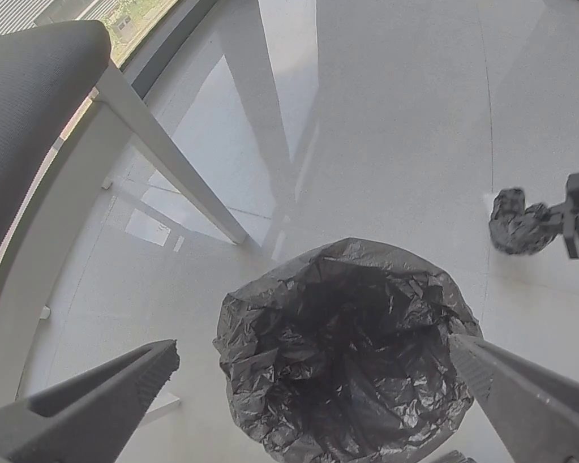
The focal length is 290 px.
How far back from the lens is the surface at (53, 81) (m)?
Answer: That's 0.131 m.
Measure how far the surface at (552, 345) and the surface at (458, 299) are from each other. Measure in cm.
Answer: Close to 41.3 cm.
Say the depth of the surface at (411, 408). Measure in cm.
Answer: Close to 27.5 cm.
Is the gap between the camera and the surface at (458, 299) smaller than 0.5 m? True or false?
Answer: True
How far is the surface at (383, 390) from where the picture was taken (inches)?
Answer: Approximately 12.8 in.
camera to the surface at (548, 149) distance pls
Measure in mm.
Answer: Approximately 540 mm.
